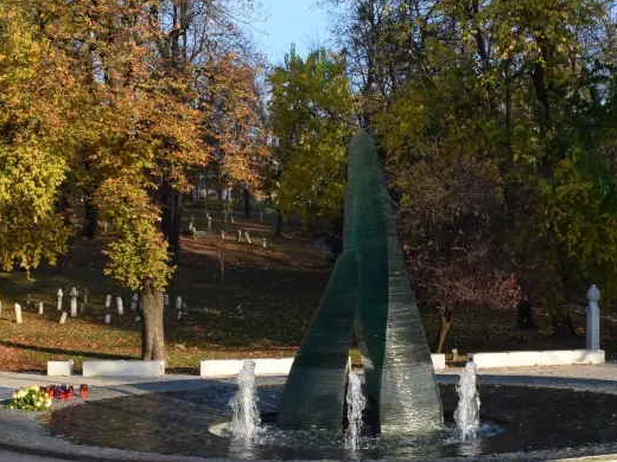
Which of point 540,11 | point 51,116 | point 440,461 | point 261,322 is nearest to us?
point 440,461

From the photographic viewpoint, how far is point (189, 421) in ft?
41.5

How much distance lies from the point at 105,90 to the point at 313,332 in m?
11.4

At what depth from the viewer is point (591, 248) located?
25149mm

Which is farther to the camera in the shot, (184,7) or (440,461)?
(184,7)

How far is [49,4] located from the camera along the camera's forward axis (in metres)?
22.1

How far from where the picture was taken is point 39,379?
65.6ft

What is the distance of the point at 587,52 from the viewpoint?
34.5 m

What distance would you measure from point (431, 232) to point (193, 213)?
111 feet

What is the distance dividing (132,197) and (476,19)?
1093cm

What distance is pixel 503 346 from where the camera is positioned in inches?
1076

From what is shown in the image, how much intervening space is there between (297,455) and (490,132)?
18.4 meters

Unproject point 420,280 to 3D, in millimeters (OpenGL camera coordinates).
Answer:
(2890, -1268, -23590)

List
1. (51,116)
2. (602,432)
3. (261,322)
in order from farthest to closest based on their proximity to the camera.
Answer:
(261,322) → (51,116) → (602,432)

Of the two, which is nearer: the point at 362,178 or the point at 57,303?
the point at 362,178

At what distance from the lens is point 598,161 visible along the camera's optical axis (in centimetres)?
2547

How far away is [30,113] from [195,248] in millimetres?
22314

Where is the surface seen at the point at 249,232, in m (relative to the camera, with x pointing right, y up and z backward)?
(-3.38, -0.12, -53.74)

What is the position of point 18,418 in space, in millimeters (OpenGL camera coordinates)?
(-3734, -2429, -12012)

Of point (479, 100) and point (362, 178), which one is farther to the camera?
point (479, 100)

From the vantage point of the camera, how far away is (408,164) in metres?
27.0

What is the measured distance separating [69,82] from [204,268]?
19765 mm

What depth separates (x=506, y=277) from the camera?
23.3 metres
